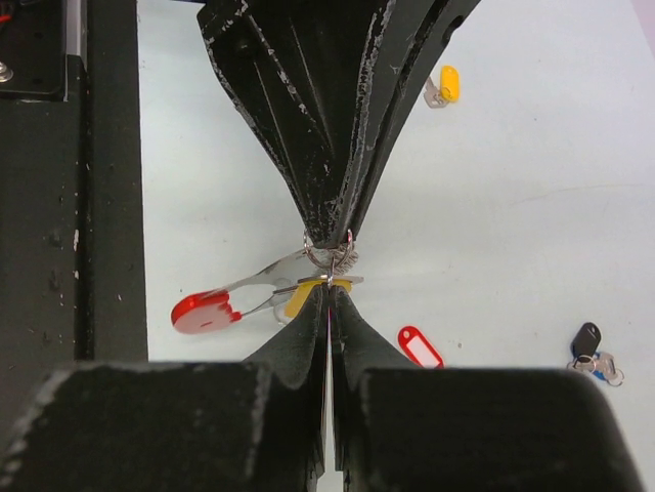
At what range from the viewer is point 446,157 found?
0.402m

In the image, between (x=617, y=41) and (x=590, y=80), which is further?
(x=617, y=41)

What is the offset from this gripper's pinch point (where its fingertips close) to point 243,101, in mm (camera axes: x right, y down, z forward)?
(-29, -66, -15)

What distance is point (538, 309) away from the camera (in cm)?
38.6

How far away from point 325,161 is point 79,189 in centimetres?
23.8

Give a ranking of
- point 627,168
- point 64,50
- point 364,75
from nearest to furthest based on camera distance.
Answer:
point 364,75 → point 64,50 → point 627,168

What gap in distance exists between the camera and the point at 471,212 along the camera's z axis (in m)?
0.393

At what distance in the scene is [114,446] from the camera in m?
0.030

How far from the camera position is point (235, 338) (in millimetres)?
291

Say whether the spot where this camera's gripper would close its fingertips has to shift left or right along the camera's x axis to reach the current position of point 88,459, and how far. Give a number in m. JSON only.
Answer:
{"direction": "left", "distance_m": 0.017}

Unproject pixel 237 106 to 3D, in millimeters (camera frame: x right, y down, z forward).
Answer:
(-32, -48, 135)

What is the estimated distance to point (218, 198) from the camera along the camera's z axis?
0.316m

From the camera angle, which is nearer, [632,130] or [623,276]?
[623,276]

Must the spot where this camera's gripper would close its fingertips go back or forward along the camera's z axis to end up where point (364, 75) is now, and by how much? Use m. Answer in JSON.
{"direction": "back", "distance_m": 0.046}

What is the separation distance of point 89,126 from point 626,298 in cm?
54.3

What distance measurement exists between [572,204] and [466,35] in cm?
23.0

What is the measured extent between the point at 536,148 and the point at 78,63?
452 mm

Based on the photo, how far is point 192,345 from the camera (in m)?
0.280

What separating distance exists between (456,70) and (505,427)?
48.0cm

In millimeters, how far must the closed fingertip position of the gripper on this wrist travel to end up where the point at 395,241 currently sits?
216

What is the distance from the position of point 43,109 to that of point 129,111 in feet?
0.187

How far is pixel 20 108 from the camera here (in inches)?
11.17

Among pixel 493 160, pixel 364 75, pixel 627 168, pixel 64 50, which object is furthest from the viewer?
pixel 627 168

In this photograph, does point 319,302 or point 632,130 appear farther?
point 632,130

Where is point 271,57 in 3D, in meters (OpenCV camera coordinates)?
(-0.018, -0.058, 0.121)

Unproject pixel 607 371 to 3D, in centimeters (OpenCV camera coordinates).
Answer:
(26.8, 11.9, 38.5)

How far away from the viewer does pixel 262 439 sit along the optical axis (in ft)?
0.115
